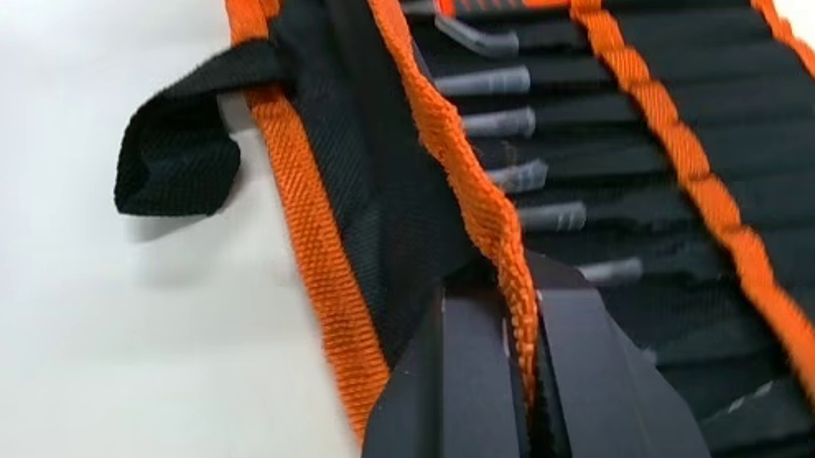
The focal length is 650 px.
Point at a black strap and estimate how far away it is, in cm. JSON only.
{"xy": [178, 160], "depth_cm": 12.4}
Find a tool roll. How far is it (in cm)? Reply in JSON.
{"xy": [544, 60], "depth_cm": 16.6}
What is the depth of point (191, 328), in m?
0.117
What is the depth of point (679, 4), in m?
0.184
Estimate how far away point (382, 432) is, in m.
0.063
